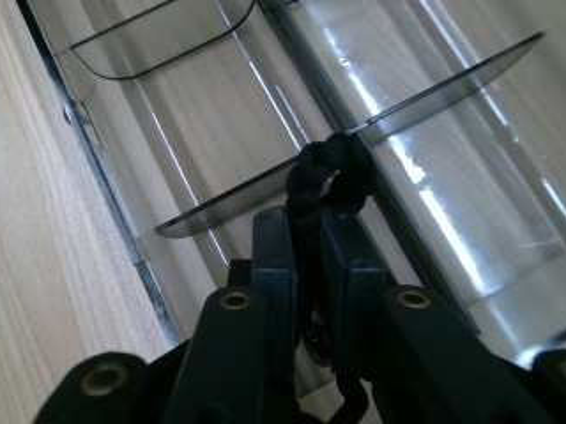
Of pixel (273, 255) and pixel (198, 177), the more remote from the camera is pixel (198, 177).
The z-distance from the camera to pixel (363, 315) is 3.0 inches.
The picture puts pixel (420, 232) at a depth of 4.8 inches.
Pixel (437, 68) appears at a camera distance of 5.2 inches.
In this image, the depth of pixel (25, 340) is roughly 4.6 inches.
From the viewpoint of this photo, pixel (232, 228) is 4.8 inches away.
